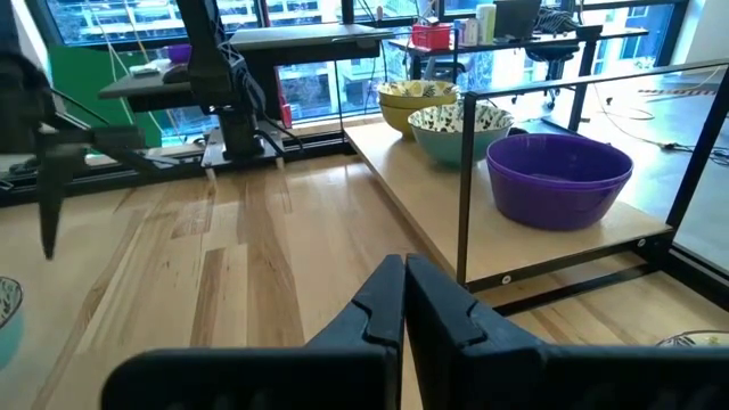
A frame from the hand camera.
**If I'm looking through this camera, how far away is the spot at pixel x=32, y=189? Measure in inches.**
20.7 inches

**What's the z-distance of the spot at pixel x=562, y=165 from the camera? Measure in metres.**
0.372 metres

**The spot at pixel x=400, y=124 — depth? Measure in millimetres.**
511 millimetres

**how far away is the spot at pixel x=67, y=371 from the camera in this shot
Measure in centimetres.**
27.5 centimetres

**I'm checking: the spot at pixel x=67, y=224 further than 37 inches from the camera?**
no

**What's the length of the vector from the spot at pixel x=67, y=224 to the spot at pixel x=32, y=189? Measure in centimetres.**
12.6 centimetres

